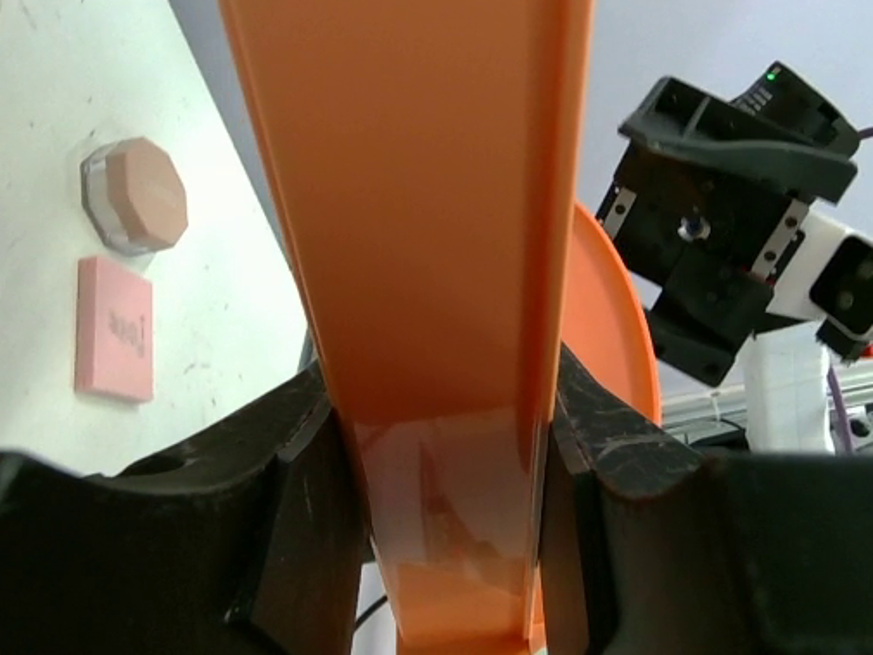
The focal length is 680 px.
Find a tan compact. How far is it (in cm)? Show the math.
Position in the image: (133, 192)
Edges: (120, 143), (148, 253)
Span in pixels = √((148 - 120)² + (253 - 143)²) = 114 px
Actual span ≈ 6.6 cm
Depth = focal length · actual span / span in pixels = 680 · 6.6 / 114 = 39.4 cm
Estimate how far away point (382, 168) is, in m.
0.070
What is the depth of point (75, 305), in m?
0.354
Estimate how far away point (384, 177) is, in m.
0.070
